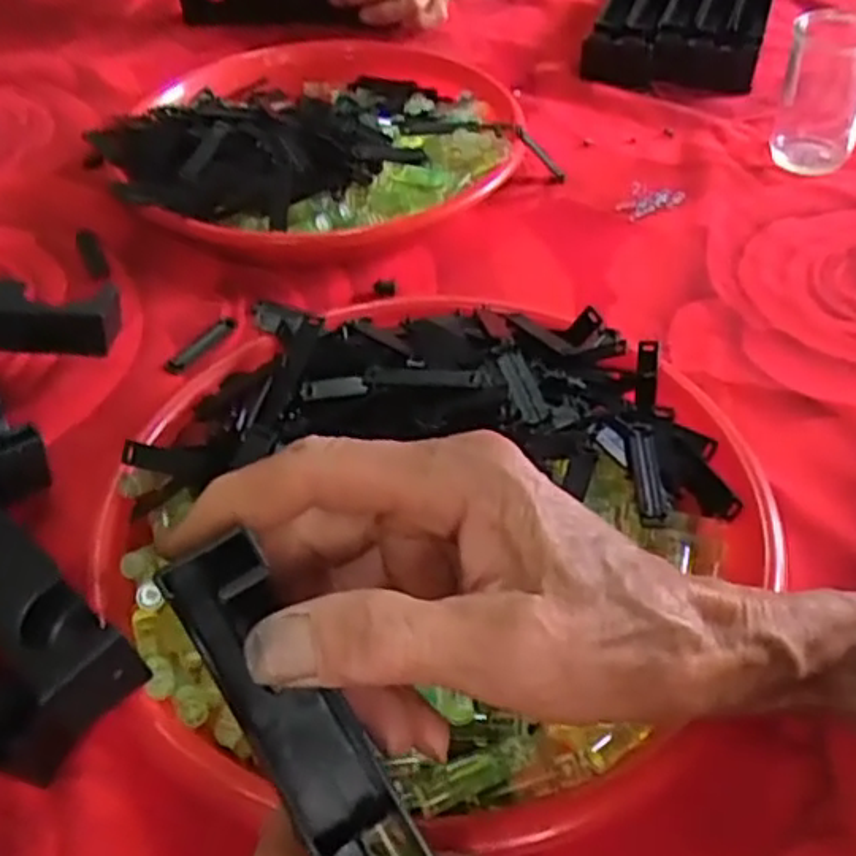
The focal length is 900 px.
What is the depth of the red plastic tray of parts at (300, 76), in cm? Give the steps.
Opposite edges: (147, 210), (516, 169)
True size ≈ 22.7 cm
Size in pixels = √((516 − 147)² + (210 − 169)²) = 371 px
Distance from the camera = focal length × true size / size in pixels = 900 × 22.7 / 371 = 55.1 cm
